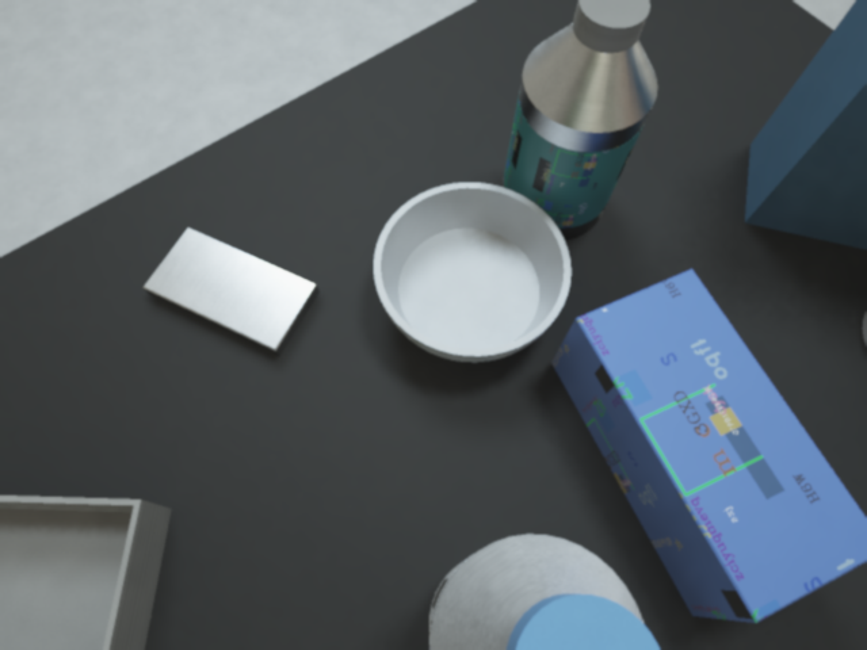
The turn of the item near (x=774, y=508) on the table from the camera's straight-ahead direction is 25 deg.
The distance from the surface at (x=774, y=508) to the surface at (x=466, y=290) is 18.3 centimetres.
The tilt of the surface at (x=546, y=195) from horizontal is 90 deg.
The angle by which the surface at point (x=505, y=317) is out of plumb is 90 deg.
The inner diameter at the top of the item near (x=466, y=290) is 9.7 centimetres.
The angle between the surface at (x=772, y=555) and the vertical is 90 deg.
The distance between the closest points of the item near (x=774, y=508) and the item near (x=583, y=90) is 6.6 centimetres.
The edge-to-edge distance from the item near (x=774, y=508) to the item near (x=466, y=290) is 1.0 centimetres.
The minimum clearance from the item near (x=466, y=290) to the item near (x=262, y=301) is 3.9 centimetres.
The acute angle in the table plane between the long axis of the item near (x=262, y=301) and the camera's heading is 65 deg.
